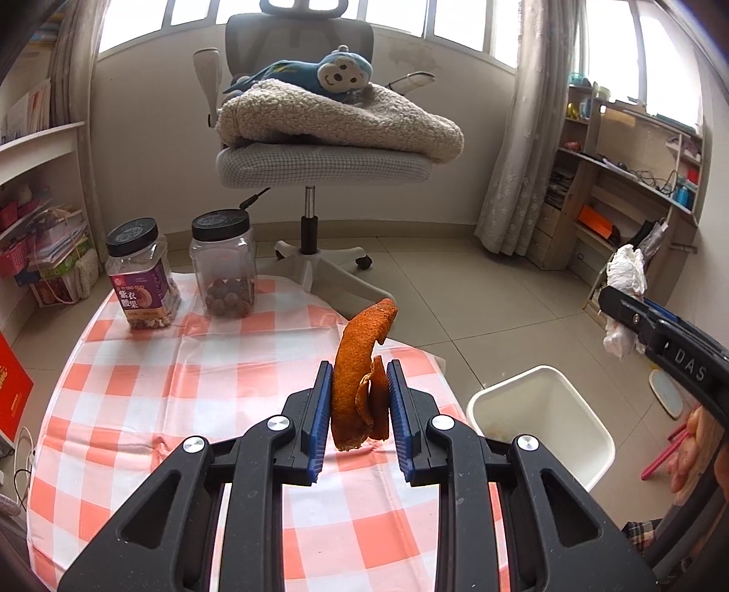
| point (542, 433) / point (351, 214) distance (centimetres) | 120 |
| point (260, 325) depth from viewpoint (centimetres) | 42 |
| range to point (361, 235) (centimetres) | 139 |
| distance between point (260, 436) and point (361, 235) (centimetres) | 137 |
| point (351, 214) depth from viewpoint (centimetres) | 132 |
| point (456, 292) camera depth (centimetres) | 107 |
